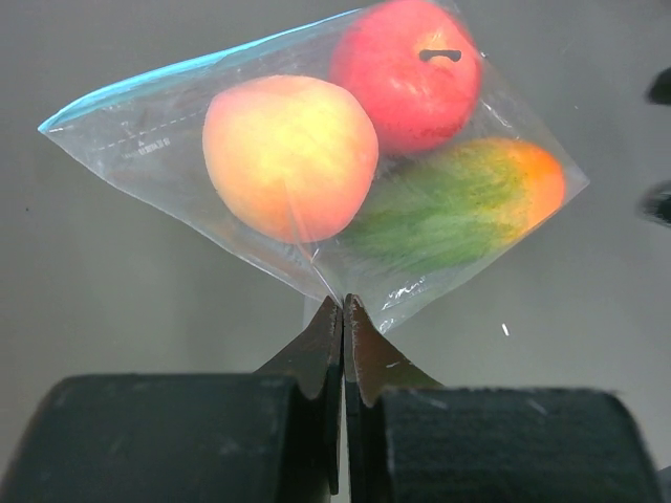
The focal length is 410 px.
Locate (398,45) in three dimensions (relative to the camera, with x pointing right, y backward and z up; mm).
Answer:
(27, -189, 96)

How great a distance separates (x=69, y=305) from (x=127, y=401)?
215mm

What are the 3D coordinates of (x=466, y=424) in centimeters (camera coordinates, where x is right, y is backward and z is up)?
(1.0, -3.2, -1.3)

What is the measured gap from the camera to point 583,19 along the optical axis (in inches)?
11.90

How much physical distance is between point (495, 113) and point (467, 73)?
9.4cm

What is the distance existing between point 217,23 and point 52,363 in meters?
0.210

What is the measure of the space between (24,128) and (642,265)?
0.395 meters

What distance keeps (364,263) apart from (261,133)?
9.1cm

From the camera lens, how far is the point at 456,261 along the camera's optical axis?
204 millimetres

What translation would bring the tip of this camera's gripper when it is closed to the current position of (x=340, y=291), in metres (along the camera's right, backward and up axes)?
(-0.001, -0.073, -0.002)

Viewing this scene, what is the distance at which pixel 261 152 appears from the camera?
158 millimetres

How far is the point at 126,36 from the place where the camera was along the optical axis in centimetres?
23.2

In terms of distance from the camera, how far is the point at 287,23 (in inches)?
9.96

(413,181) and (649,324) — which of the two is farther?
(649,324)

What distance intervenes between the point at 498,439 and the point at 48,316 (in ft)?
0.783

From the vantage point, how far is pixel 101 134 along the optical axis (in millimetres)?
219

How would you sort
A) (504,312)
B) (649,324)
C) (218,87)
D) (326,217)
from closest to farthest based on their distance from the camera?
(326,217) < (218,87) < (504,312) < (649,324)

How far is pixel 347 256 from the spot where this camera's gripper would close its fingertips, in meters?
0.072

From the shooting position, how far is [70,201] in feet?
0.706

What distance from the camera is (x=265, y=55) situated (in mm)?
239

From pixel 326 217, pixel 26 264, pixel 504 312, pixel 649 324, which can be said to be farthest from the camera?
pixel 649 324

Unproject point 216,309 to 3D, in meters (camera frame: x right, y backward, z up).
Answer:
(-0.068, -0.224, -0.031)

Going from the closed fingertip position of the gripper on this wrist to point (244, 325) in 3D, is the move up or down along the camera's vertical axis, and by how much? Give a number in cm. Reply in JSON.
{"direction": "down", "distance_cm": 2.1}

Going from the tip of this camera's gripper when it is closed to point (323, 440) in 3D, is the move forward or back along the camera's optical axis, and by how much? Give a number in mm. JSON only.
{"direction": "back", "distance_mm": 92}

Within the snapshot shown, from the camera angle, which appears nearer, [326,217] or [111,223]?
[326,217]

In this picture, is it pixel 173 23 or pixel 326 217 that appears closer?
pixel 326 217

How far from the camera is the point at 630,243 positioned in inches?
11.32
